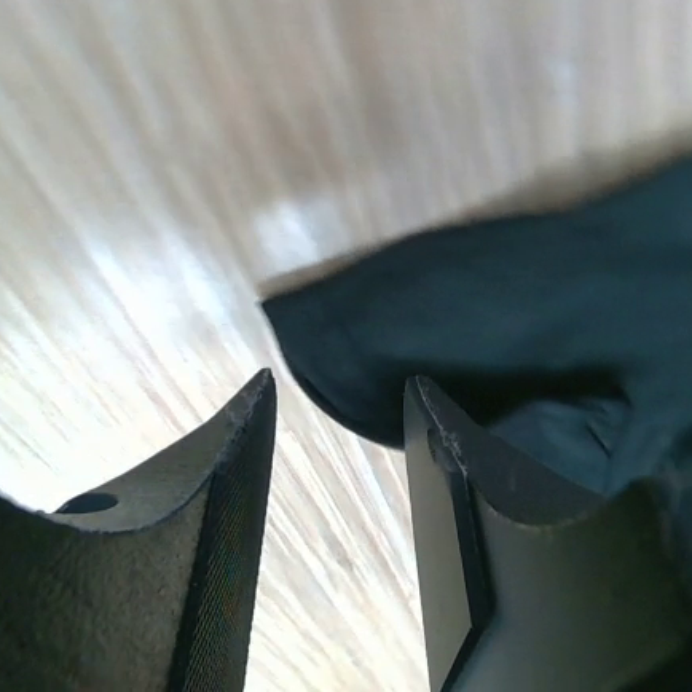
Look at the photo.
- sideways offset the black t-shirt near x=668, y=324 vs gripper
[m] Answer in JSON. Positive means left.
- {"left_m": -0.096}
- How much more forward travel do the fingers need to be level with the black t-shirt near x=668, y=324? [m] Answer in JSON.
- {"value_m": 0.034}
